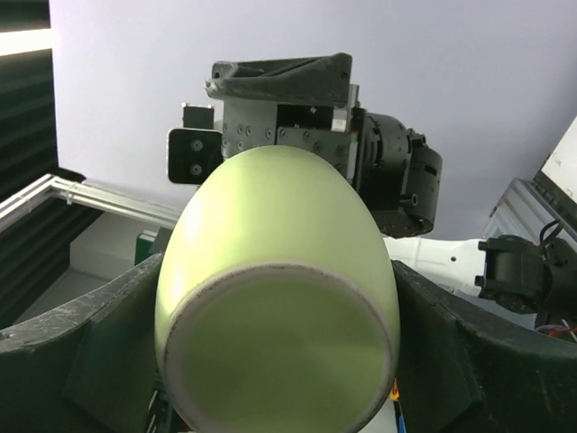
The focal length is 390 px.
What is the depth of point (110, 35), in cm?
71.0
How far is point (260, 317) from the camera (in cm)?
8.9
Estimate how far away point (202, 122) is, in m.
0.288
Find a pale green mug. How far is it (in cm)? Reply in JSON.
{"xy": [279, 317], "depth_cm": 9.0}
